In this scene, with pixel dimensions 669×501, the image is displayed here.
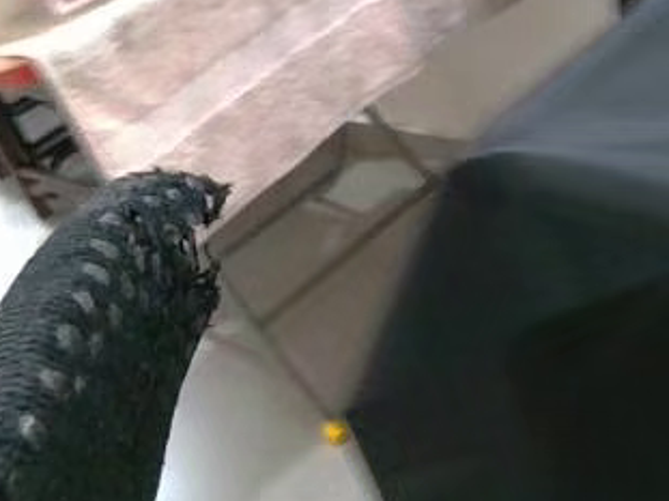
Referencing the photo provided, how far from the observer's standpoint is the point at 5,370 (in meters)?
0.07

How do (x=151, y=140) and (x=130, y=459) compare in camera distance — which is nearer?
(x=130, y=459)

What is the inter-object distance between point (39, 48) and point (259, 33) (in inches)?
7.94

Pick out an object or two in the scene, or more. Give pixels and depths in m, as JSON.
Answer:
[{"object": "cloth-covered stand", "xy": [248, 11], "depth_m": 0.808}]

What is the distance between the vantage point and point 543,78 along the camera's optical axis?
1.193 ft

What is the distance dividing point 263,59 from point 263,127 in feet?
0.22

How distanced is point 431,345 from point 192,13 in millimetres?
499

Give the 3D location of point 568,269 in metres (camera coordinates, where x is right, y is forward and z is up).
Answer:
(0.090, 0.331, -0.007)

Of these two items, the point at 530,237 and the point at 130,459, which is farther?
the point at 530,237

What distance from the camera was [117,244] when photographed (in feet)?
0.27

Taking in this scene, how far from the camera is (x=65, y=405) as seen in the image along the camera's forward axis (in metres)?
0.07

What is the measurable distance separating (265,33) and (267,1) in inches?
1.19

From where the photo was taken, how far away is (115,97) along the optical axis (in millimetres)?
747

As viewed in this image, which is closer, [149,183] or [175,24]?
[149,183]

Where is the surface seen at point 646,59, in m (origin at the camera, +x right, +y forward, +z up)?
(0.129, 0.348, 0.079)

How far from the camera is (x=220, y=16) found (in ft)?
2.60

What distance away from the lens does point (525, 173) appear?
12.33 inches

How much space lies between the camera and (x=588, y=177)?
0.961 feet
